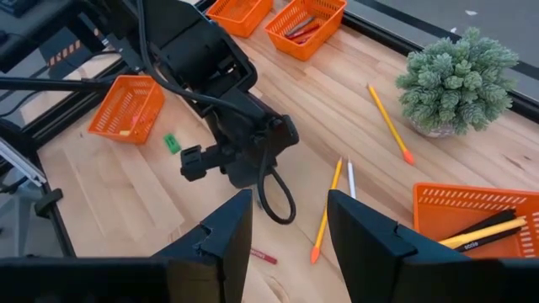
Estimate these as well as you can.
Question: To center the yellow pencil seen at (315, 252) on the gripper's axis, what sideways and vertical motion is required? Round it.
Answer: right: 0.06 m; down: 0.23 m

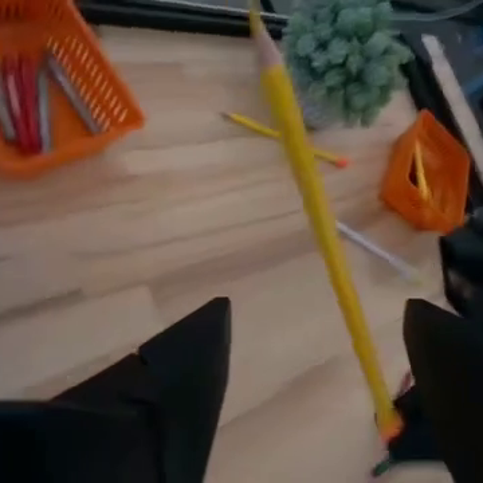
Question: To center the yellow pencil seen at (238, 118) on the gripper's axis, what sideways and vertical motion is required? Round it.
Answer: left: 0.06 m; up: 0.02 m

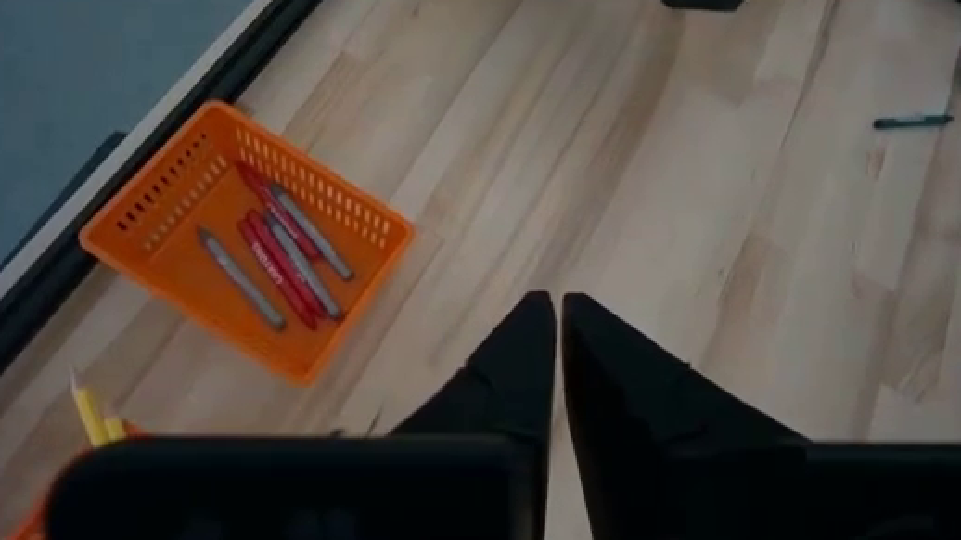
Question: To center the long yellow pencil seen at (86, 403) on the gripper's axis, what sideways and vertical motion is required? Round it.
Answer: left: 0.22 m; down: 0.13 m

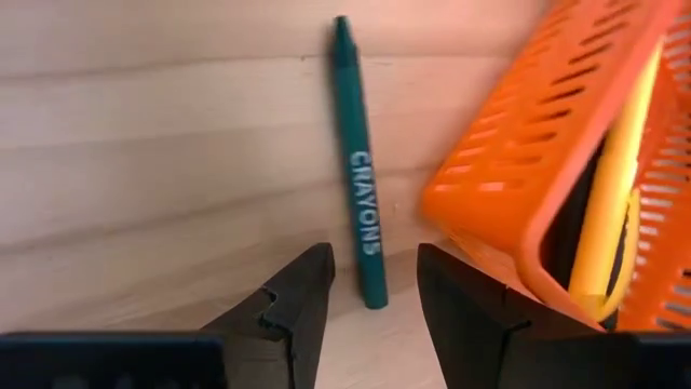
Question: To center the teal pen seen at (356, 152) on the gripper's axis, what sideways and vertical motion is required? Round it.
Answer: left: 0.01 m; up: 0.03 m

